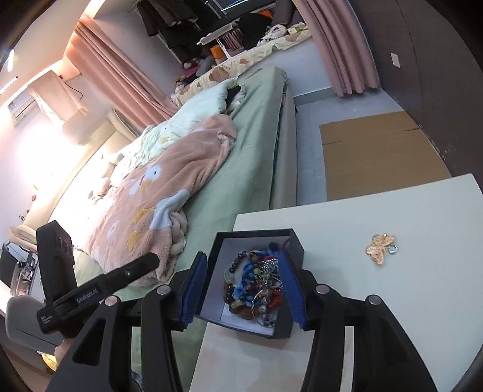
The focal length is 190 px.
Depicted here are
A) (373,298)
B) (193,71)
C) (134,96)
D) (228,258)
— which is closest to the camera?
(373,298)

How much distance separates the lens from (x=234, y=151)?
0.53 meters

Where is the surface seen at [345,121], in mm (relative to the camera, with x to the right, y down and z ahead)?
(709, -580, 1029)

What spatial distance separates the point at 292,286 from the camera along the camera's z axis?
0.289 ft

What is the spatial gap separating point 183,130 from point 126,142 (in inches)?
73.89

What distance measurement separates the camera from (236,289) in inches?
8.50

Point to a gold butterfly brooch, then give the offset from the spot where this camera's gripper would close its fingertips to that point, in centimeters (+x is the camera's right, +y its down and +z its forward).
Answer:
[381,248], offset (16.6, 1.3, 4.2)

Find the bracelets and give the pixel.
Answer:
(257,286)

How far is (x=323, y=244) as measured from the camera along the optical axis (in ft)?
0.73

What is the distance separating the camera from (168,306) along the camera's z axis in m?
0.07

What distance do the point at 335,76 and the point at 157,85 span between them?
175.6cm

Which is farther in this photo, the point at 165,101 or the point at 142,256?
the point at 165,101

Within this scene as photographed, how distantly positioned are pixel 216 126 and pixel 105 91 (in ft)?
7.02

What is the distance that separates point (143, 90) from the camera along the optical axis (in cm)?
150.1

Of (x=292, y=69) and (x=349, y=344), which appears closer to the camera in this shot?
(x=349, y=344)

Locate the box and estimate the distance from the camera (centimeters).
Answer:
(285, 327), 15.7 centimeters

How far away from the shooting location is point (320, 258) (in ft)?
0.70

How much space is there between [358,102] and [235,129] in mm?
1199

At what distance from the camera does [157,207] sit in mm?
393

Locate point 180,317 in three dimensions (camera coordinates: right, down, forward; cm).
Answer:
(-2.7, 4.8, 6.7)
